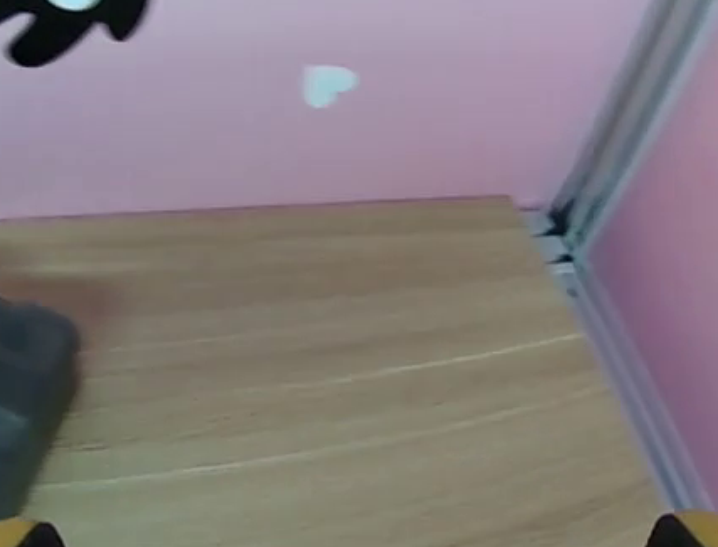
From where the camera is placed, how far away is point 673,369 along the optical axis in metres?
0.52

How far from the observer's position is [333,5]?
40.8 cm

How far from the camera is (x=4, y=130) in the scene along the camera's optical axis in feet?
1.32

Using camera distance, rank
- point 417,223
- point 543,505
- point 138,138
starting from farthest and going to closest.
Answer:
point 417,223, point 138,138, point 543,505

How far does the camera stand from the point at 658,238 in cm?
53.1

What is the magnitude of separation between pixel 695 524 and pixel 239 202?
1.487 feet

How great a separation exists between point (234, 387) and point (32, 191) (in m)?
0.20

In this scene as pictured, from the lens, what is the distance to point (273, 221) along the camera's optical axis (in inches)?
20.09

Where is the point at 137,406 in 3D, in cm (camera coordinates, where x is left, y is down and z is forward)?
(12.8, 7.9, 39.3)

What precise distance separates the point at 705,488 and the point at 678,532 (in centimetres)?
47.5

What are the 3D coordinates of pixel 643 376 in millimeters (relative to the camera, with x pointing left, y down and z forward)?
(-233, 87, 544)

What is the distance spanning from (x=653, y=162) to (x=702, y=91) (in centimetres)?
7.9

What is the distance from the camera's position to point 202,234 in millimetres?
489

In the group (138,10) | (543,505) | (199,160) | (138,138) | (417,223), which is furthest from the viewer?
(417,223)

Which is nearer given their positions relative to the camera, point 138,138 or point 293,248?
point 138,138

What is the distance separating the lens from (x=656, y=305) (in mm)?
538

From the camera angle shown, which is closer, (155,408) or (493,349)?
(155,408)

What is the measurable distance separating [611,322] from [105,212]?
0.41 m

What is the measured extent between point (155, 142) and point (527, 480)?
0.32m

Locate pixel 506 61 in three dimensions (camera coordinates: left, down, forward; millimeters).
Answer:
(-105, -147, 475)

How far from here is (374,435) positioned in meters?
0.42

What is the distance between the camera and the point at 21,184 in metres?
0.44

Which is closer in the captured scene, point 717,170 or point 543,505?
point 543,505
